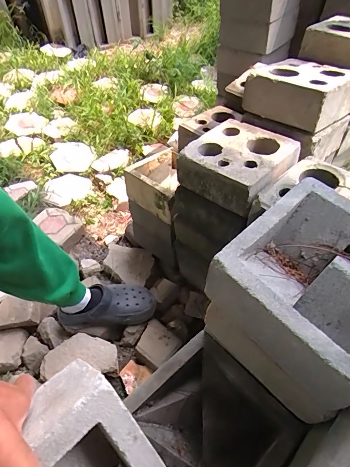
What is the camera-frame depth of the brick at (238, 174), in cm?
69.4
